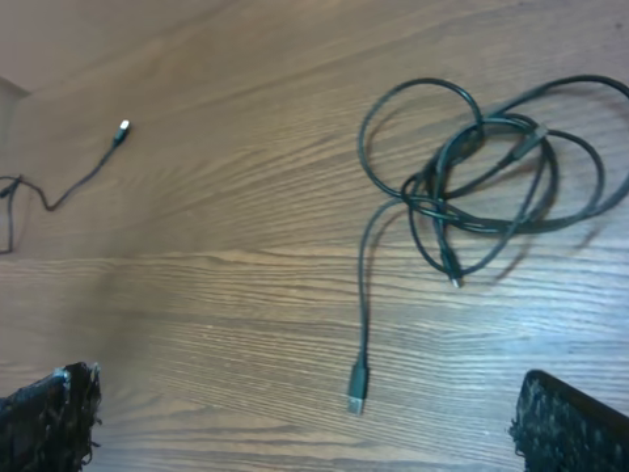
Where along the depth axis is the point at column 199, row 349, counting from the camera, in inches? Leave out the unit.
18.1
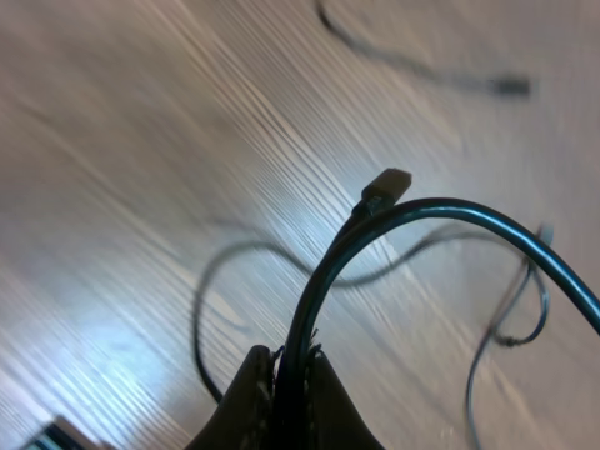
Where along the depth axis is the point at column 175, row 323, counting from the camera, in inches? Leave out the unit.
15.7
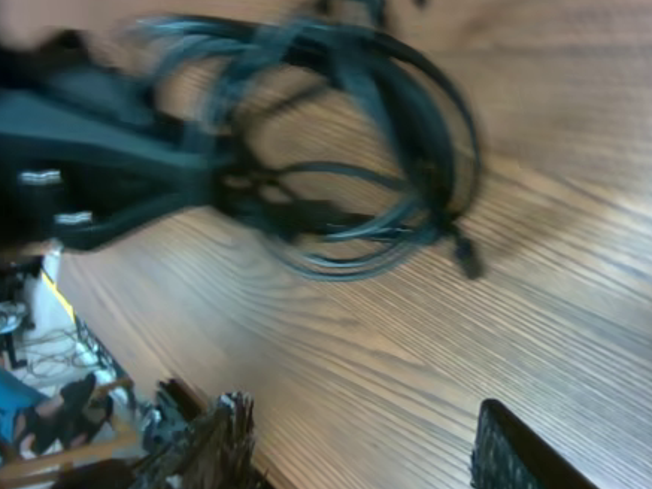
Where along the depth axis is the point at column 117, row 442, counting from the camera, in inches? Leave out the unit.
72.3
